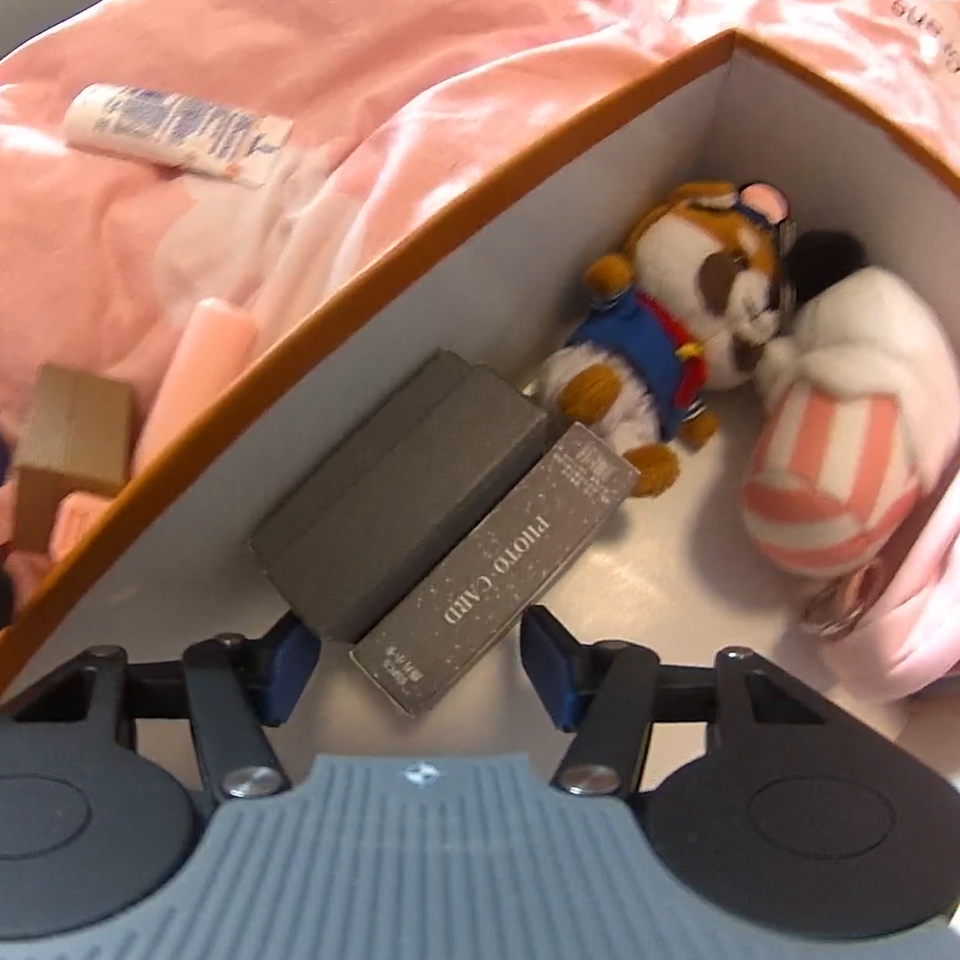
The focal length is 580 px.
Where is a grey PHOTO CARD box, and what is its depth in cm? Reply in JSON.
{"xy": [477, 594], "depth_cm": 13.7}
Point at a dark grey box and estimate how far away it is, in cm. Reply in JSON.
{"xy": [400, 490], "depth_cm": 13.1}
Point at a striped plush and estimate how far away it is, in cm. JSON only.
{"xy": [831, 483], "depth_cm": 12.6}
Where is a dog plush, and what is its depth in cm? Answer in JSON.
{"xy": [686, 309], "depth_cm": 16.6}
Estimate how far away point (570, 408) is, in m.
0.156
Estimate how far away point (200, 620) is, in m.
0.139
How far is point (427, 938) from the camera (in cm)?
3.3
